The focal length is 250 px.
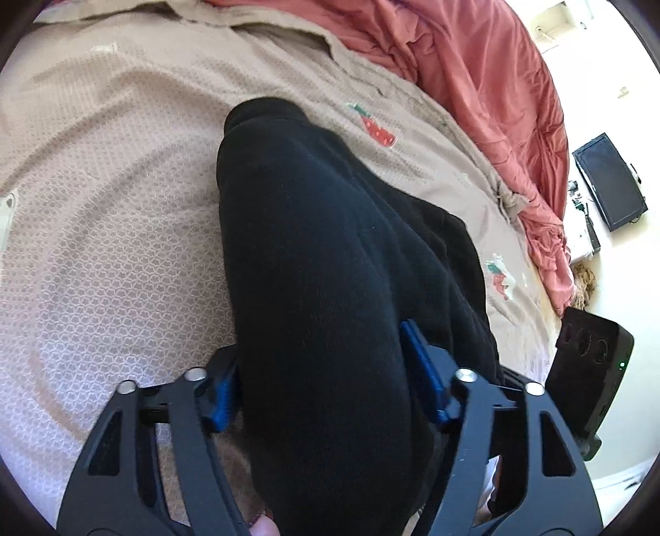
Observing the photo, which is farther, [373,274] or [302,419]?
[373,274]

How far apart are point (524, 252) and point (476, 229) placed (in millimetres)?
363

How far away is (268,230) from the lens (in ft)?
0.260

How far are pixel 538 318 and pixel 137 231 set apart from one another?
0.674 m

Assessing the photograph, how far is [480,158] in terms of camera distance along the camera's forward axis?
43.3 cm

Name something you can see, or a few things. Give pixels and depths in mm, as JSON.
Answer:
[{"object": "black garment", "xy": [330, 289], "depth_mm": 73}, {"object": "beige strawberry-print bedspread", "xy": [116, 215], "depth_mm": 95}]

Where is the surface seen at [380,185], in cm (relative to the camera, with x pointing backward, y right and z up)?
(-15.0, 3.2, 4.8)

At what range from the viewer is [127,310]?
86mm

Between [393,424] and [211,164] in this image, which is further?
[211,164]

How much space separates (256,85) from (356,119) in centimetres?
11.1

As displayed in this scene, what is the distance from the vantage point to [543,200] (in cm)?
60.7

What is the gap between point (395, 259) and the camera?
0.107m

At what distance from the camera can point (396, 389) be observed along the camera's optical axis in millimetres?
71

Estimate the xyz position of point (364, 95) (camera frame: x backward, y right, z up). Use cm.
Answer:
(-29.5, 4.9, 23.3)

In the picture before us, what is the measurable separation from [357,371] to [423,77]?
21.35 inches

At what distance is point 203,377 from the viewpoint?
0.072 metres

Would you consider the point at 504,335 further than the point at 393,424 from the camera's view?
Yes

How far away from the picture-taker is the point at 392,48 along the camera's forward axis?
1.095ft
